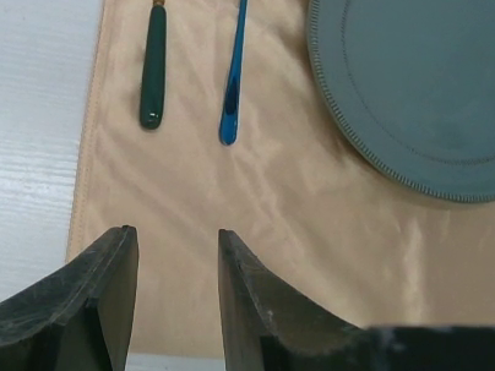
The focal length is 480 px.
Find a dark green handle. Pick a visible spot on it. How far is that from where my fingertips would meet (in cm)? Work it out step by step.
Where the fingertips would meet: pixel (176, 235), depth ≈ 15.0 cm
Dark green handle: pixel (152, 93), depth ≈ 30.0 cm
Forward = object depth − fingertip depth = 30.0 − 15.0 = 15.0 cm
Right of the fingertips ≈ -2.0 cm
Down from the fingertips ≈ -7.2 cm
Total distance = √(forward² + right² + down²) = √(15.0² + (-2.0)² + (-7.2)²) = 16.8 cm
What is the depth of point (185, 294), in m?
0.294
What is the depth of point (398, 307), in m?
0.320
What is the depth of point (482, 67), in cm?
35.3
